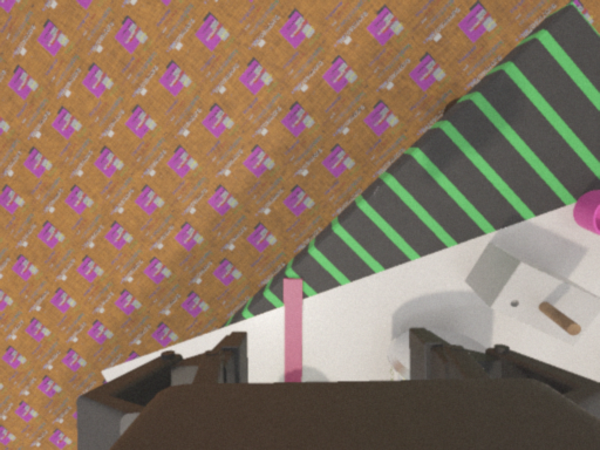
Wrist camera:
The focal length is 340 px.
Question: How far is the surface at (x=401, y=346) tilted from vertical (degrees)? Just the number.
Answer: 1

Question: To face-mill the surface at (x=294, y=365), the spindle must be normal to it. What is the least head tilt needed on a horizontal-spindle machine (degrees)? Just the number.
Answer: 90

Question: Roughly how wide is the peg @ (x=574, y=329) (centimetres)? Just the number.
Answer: 0.7

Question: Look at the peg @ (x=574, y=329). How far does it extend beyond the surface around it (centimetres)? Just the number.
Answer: 2.8

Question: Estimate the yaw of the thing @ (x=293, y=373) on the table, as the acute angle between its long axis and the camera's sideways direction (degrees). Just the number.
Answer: 90

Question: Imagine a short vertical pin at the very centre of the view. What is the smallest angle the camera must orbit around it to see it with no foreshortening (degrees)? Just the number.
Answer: 76

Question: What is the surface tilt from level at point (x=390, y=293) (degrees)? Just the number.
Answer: 0

